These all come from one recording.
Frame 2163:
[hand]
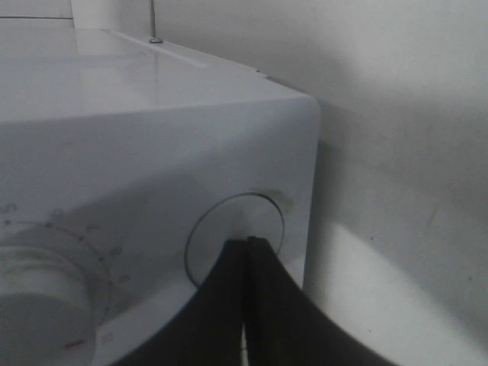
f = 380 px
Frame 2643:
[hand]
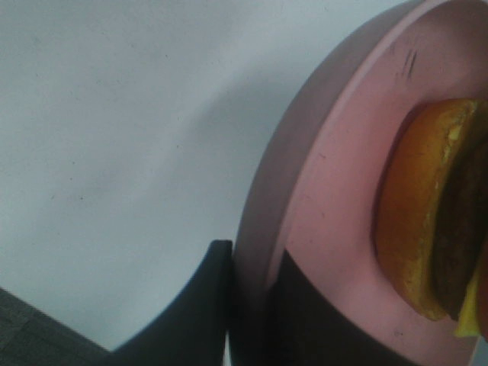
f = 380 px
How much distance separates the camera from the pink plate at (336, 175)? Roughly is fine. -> 0.14 metres
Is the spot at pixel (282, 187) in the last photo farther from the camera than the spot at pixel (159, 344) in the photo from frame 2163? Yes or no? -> yes
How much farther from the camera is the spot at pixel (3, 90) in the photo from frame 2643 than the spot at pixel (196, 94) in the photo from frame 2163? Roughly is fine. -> 0.10 metres
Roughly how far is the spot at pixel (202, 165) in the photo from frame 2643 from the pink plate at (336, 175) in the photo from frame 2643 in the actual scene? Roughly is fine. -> 0.18 metres
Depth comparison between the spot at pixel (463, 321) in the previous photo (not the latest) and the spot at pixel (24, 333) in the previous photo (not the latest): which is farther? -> the spot at pixel (463, 321) in the previous photo (not the latest)
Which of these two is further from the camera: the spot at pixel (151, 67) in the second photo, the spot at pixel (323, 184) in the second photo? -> the spot at pixel (151, 67) in the second photo
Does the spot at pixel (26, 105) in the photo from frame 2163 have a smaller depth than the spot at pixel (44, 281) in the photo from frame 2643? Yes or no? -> yes
